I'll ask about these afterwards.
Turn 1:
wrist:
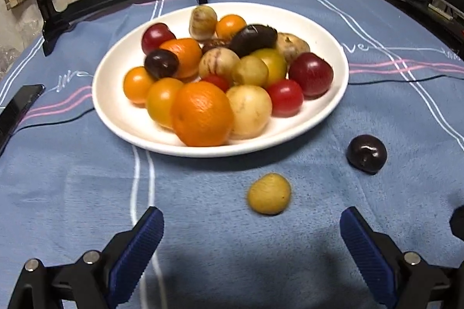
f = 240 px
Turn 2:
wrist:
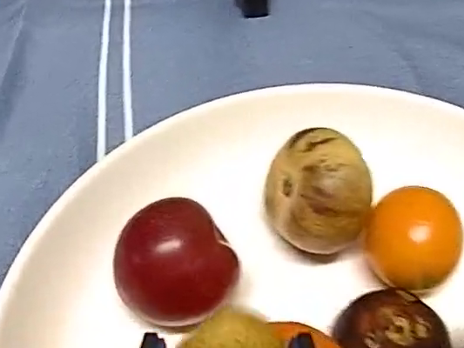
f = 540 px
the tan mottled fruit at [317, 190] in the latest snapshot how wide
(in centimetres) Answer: Just about 4.0 cm.
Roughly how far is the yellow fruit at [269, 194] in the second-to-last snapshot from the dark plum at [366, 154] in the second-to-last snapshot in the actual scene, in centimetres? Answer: Estimated: 8.1 cm.
